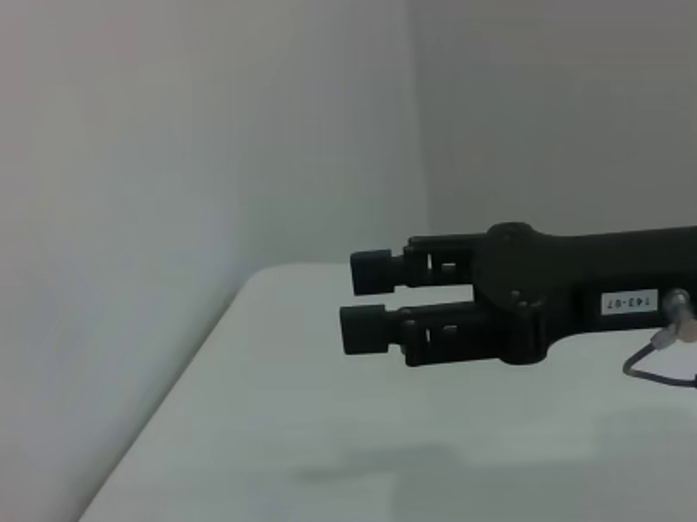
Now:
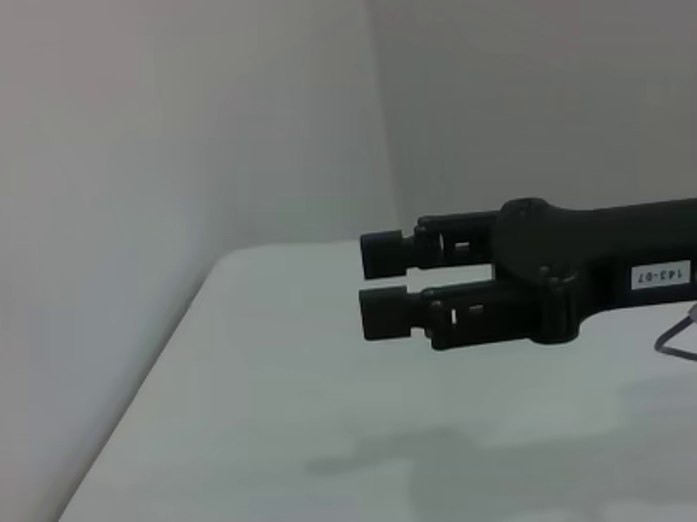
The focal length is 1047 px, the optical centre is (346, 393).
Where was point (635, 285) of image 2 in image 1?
[605, 310]
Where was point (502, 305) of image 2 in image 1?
[475, 326]
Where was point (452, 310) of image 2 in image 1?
[426, 330]
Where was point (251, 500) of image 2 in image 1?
[239, 507]
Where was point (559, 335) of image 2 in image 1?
[528, 356]
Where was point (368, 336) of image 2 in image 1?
[347, 351]
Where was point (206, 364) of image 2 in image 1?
[207, 374]
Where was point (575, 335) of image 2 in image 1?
[543, 356]
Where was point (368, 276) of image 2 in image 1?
[357, 292]
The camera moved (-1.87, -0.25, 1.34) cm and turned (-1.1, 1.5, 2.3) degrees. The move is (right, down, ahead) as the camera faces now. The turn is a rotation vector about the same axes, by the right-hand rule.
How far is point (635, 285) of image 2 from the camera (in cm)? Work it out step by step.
In image 1: (605, 310)
Lens distortion: small
Corrected for the turn = (605, 310) rotated by (1.1, -1.5, -2.3) degrees = (573, 281)
Shift in x = 573 - 635 = -62 px
Pixels from centre = 573 - 346 = 227 px
Depth = (focal length * move right - pixels from centre * move ahead) / shift = (1047 * (-1.87) - 227 * 1.34) / (-62) = (-1957.89 - 304.18) / (-62) = -2262.07 / (-62) = 36.5 cm
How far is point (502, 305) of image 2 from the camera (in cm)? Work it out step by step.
In image 1: (475, 326)
Lens distortion: small
Corrected for the turn = (475, 326) rotated by (1.1, -1.5, -2.3) degrees = (444, 301)
Shift in x = 444 - 502 = -58 px
Pixels from centre = 444 - 346 = 98 px
Depth = (focal length * move right - pixels from centre * move ahead) / shift = (1047 * (-1.87) - 98 * 1.34) / (-58) = (-1957.89 - 131.32) / (-58) = -2089.21 / (-58) = 36.0 cm
